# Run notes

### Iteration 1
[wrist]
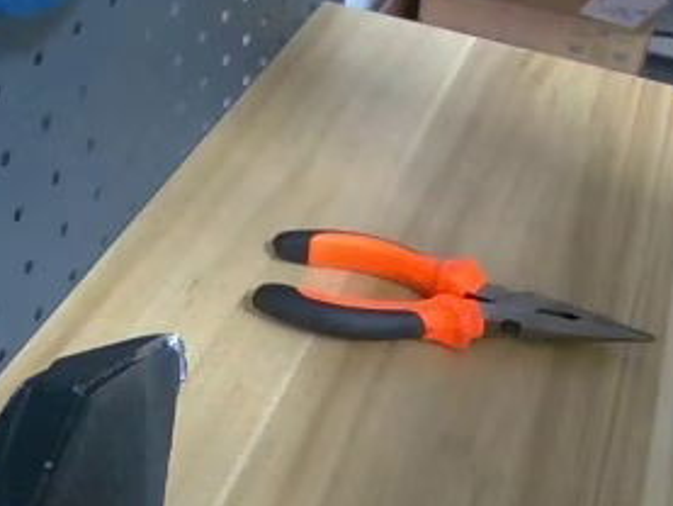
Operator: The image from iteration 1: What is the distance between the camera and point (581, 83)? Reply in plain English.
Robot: Estimated at 53.8 centimeters.

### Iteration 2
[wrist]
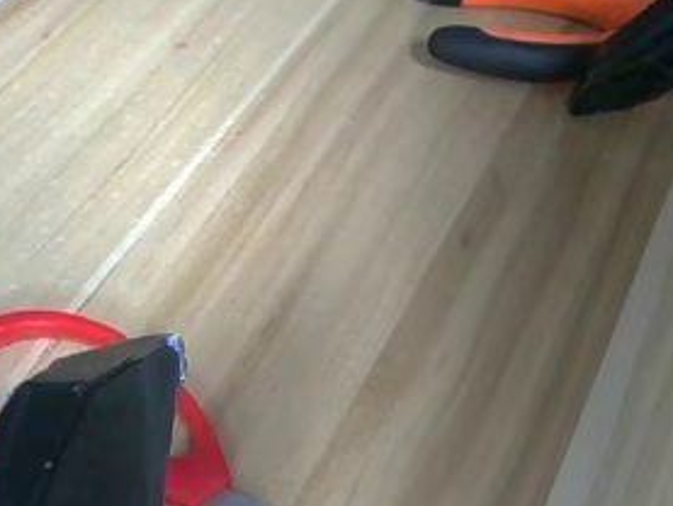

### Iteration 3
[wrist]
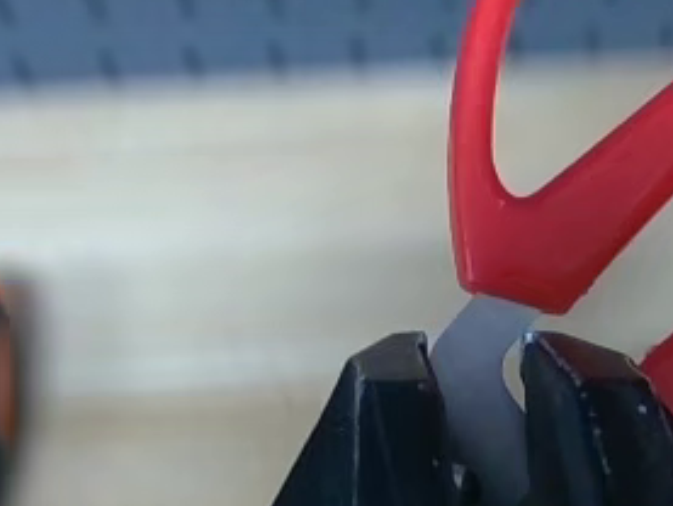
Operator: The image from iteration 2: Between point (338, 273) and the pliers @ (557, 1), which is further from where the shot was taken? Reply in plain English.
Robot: The pliers @ (557, 1) is the farther one.
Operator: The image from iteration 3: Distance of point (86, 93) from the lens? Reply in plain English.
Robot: About 29.5 centimeters.
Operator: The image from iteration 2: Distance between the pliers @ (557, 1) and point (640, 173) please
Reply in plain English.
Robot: I get 7.6 centimeters.
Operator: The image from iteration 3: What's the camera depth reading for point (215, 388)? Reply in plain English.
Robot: Roughly 24.0 centimeters from the viewpoint.
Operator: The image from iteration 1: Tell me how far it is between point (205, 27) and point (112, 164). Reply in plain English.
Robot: My estimate is 9.1 centimeters.
